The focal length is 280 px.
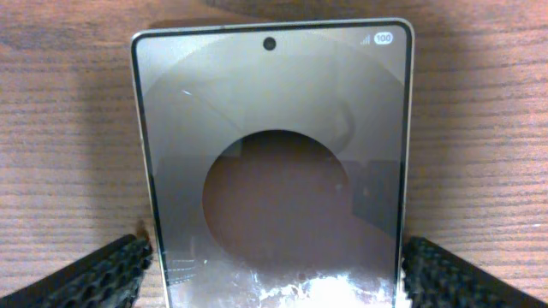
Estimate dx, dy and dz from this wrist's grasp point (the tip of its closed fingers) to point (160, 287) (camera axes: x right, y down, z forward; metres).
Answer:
(-0.041, 0.014, 0.004)

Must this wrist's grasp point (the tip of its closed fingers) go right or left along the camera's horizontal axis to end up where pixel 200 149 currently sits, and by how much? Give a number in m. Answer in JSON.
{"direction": "left", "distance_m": 0.021}

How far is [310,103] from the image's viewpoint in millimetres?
79

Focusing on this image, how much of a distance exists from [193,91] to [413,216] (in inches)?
3.25

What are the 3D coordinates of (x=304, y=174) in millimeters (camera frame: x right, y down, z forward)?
(9, 6, 84)

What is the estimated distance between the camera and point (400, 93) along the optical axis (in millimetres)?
80

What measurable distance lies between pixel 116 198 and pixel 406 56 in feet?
0.329

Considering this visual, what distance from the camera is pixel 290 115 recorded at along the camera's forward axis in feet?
0.263

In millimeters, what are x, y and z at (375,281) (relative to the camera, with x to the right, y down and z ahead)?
(33, 43, 93)

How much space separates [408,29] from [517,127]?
5.2cm

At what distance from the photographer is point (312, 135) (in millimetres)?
82

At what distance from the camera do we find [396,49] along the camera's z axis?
77 mm

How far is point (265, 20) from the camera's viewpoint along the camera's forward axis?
82mm

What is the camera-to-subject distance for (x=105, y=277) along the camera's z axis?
7.7 cm

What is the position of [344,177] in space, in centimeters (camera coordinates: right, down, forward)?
(2.1, 0.7, 8.5)

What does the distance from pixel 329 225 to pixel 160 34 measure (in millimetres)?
74

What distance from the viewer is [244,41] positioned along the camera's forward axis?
2.95 inches

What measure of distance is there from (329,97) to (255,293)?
0.069m

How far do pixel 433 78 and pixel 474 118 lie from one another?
20 millimetres

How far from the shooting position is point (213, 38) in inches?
2.94

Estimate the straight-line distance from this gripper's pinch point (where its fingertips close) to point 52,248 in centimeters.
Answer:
7.7
